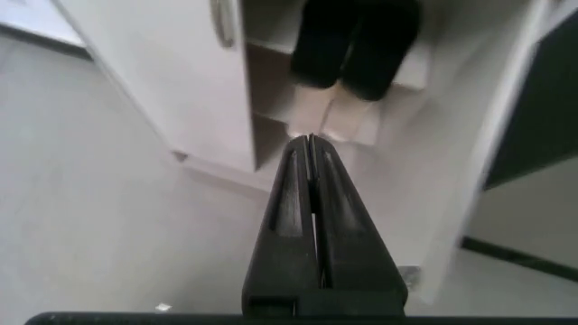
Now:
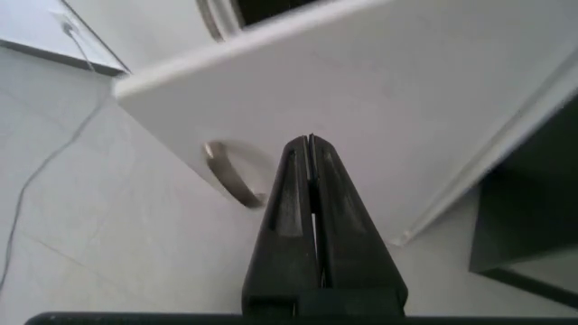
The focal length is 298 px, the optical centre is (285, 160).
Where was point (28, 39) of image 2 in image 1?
out of view
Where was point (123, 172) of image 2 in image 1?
[43, 150]
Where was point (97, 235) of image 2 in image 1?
[15, 219]
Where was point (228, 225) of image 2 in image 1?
[174, 200]
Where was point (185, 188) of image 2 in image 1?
[123, 165]
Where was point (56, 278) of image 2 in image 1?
out of view
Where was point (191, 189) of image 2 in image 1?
[130, 166]
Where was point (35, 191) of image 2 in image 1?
out of view
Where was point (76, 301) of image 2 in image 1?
out of view
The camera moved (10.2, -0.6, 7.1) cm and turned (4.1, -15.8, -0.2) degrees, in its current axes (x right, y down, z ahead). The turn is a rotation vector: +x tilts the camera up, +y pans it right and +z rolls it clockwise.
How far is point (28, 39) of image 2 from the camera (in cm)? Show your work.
In image 1: out of view, so can't triangulate
Estimated depth: about 142.8 cm
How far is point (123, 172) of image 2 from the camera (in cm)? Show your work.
In image 1: (43, 150)
Lens distortion: small
With the camera's turn undone = (43, 150) rotated by (-4.1, 15.8, 0.2) degrees = (157, 171)
Disparity in x = 157 - 123 = 34 px
Pixels from centre = 157 - 285 = -128 px
Depth = (focal length * move right - pixels from centre * move ahead) / disparity = (298 * 10.2 - (-128) * 7.1) / 34 = (3039.6 - (-908.8)) / 34 = 3948.4 / 34 = 116.1 cm
